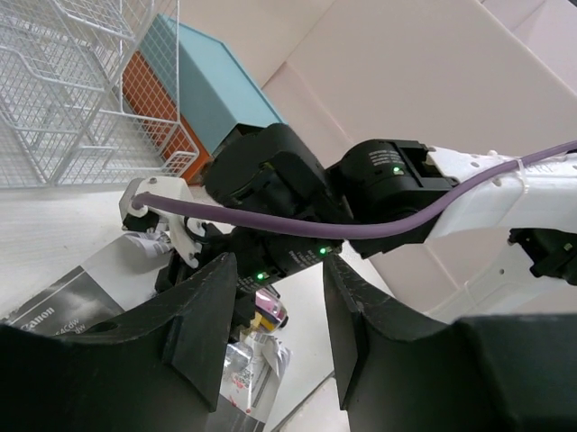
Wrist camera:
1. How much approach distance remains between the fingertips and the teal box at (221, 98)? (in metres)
0.37
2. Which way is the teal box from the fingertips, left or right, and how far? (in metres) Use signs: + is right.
-0.09
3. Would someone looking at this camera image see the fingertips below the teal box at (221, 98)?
yes
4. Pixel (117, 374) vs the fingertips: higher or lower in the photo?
lower
